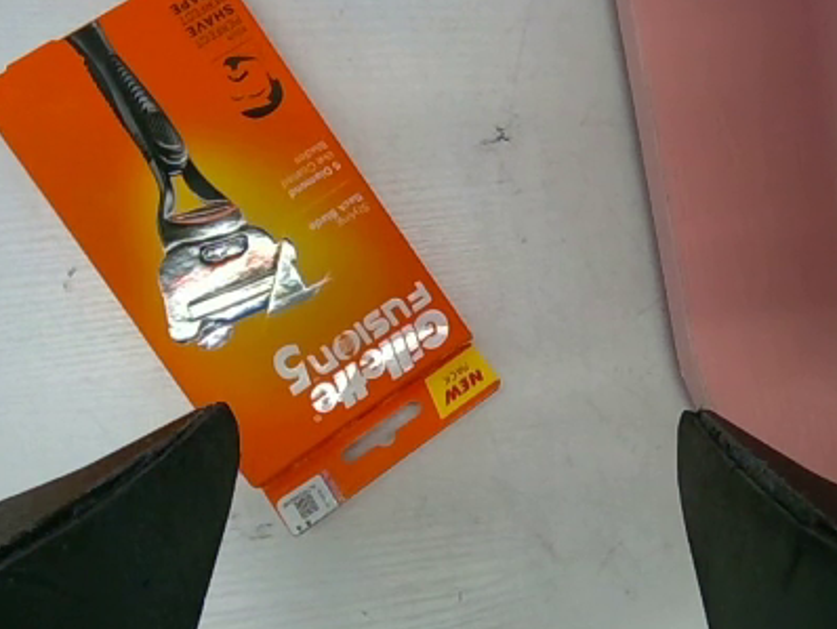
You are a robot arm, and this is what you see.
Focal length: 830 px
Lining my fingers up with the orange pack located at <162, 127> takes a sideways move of 11.6 cm left.
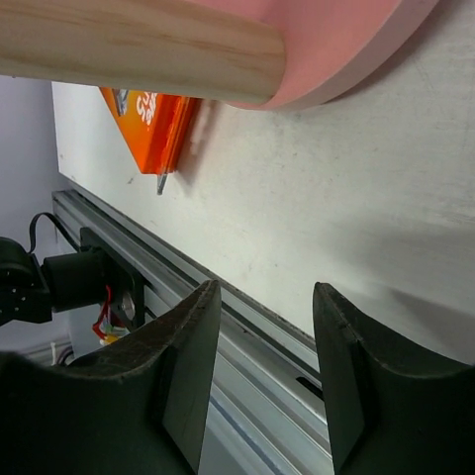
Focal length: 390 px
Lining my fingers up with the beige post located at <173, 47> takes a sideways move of 2.5 cm left.
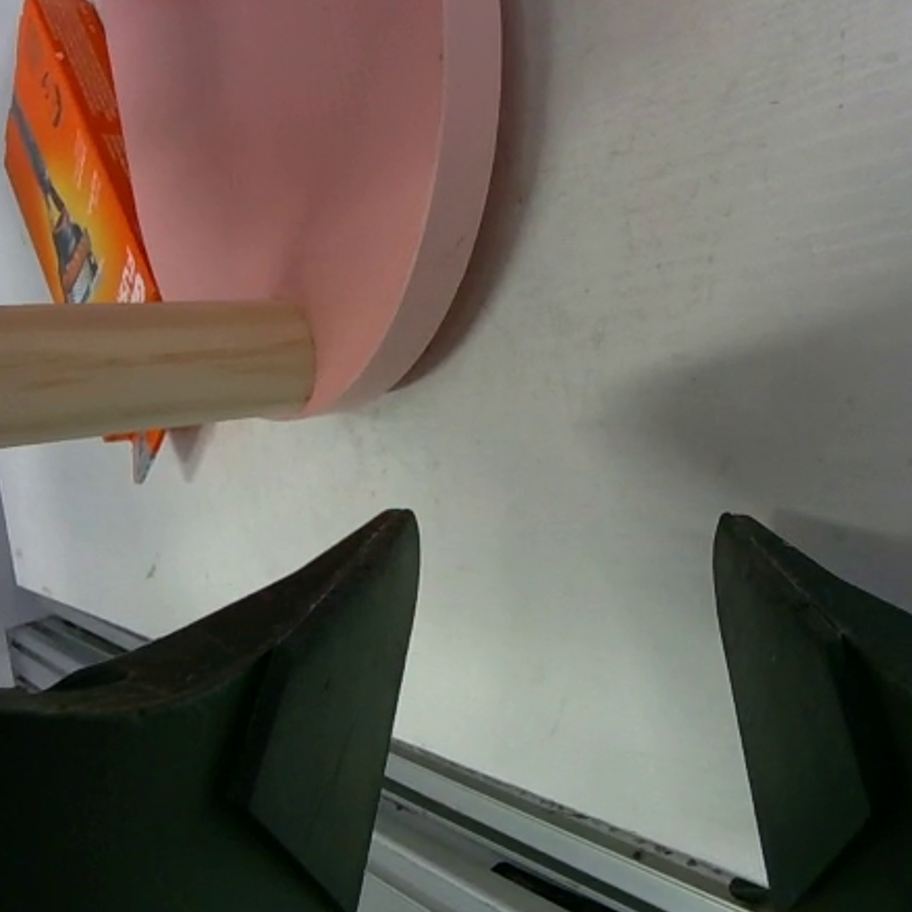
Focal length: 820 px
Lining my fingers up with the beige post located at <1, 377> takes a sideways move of 10.8 cm left.
